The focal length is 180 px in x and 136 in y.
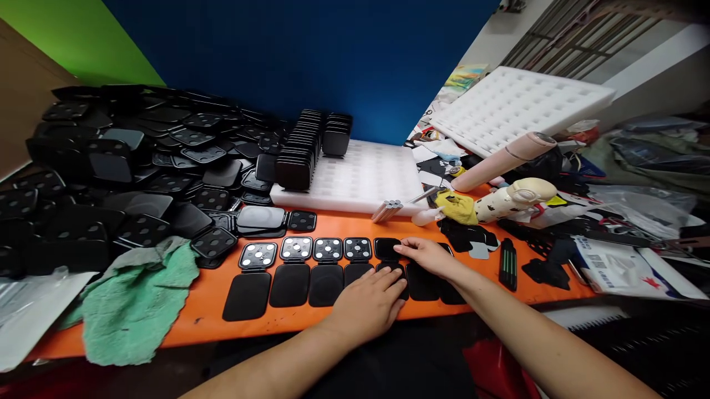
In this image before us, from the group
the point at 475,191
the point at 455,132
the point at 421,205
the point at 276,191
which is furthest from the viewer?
the point at 455,132

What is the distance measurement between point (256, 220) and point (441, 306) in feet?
1.358

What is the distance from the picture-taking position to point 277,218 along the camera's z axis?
1.169 feet

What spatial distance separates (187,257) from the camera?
0.950 ft

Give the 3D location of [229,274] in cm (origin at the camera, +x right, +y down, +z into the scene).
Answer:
(-21.3, 17.5, 30.1)

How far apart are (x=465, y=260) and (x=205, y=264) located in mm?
524

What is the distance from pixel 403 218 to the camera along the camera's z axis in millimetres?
444

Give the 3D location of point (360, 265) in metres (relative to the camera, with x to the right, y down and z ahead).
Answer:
(0.013, 0.177, 0.344)

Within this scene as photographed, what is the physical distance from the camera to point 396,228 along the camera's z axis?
0.415 meters

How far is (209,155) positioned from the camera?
1.126 ft

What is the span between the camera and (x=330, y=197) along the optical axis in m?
0.373

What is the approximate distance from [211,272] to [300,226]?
0.176 meters

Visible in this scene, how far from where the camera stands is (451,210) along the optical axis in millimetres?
426

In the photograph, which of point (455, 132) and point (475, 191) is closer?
point (475, 191)

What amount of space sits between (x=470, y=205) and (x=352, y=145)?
38.3 cm

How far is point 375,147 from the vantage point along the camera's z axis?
0.515 metres

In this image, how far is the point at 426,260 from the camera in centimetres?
30.3

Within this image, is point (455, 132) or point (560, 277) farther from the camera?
point (455, 132)

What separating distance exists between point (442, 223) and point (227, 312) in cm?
48.1

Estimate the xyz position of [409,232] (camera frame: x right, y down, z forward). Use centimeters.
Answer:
(13.2, 11.0, 41.0)

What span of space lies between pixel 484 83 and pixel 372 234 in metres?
0.762

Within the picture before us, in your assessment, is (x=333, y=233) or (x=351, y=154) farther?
(x=351, y=154)

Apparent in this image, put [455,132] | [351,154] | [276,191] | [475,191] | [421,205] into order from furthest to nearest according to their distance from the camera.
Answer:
[455,132]
[475,191]
[351,154]
[421,205]
[276,191]
